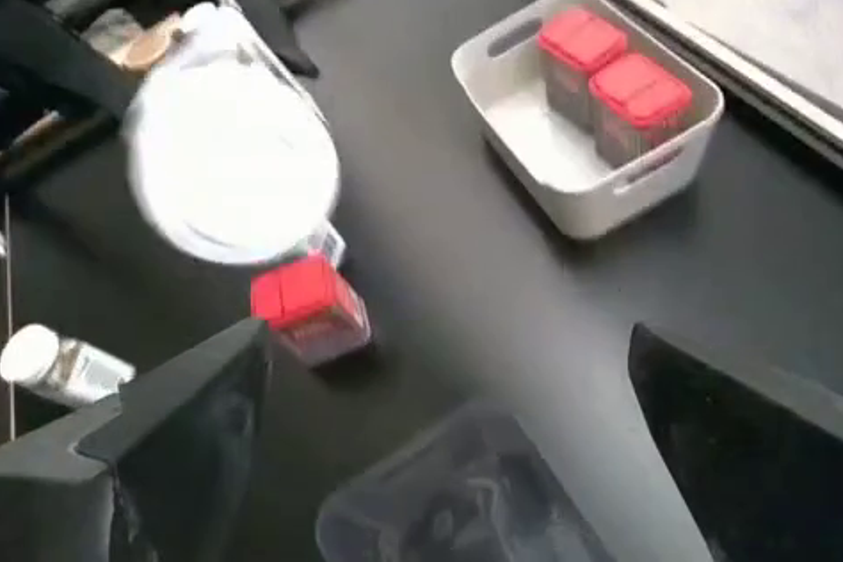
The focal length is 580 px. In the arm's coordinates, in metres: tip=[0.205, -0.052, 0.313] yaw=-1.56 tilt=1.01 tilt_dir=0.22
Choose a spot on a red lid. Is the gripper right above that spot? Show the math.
Red lid: pixel (580, 38)
Going straight down, the gripper lands: below the picture
Error right in the picture ~ 0.075 m
Error up in the picture ~ 0.372 m
Picture right, in the arm's axes = (cos(yaw), sin(yaw)) = (cos(-1.56), sin(-1.56)) = (0.011, -1.000)
Picture up, in the arm's axes = (-sin(yaw), cos(yaw)) = (1.000, 0.011)
Move = error right * picture right + error up * picture up = 0.075 * (0.011, -1.000) + 0.372 * (1.000, 0.011) = (0.373, -0.071) m
Target = tip + move = (0.205, -0.052) + (0.373, -0.071) = (0.578, -0.123) m
Length of the move = sqrt(0.373**2 + (-0.071)**2) = 0.380 m
Lined up (within 0.02 m)? 0.380 >= 0.02, so no
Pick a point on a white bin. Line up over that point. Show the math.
White bin: pixel (589, 194)
Going straight down, the gripper lands: below the picture
Error right in the picture ~ 0.053 m
Error up in the picture ~ 0.222 m
Picture right, in the arm's axes = (cos(yaw), sin(yaw)) = (cos(-1.56), sin(-1.56)) = (0.011, -1.000)
Picture up, in the arm's axes = (-sin(yaw), cos(yaw)) = (1.000, 0.011)
Move = error right * picture right + error up * picture up = 0.053 * (0.011, -1.000) + 0.222 * (1.000, 0.011) = (0.223, -0.051) m
Target = tip + move = (0.205, -0.052) + (0.223, -0.051) = (0.428, -0.103) m
Length of the move = sqrt(0.223**2 + (-0.051)**2) = 0.229 m
Lined up to begin with (within 0.02 m)? 0.229 >= 0.02, so no
